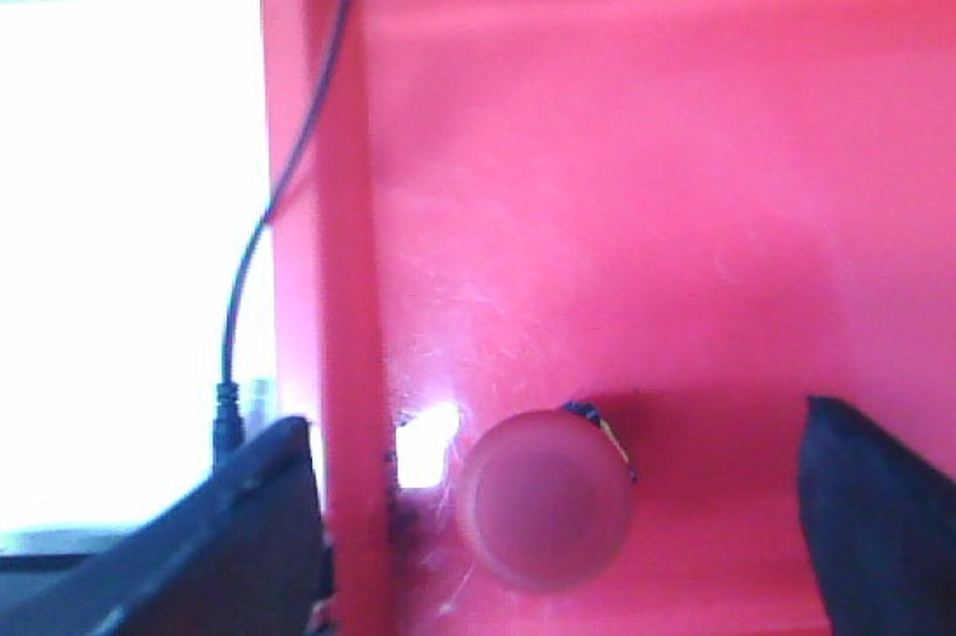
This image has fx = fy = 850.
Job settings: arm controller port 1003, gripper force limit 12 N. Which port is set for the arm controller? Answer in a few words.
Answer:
Port 1003
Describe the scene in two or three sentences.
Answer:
A round red object, which looks like a push button, sits on a red surface with a raised edge between two dark gripper fingers. A black cable hangs down on the left in front of a very bright white area. There is also a bright white patch on the red surface just left of the round object.
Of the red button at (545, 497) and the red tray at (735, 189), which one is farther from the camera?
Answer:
The red tray.
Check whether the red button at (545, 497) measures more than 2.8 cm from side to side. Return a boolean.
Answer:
True
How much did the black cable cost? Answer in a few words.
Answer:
Can't tell from the photo.
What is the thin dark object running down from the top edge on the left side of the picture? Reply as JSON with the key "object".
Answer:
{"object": "black cable"}
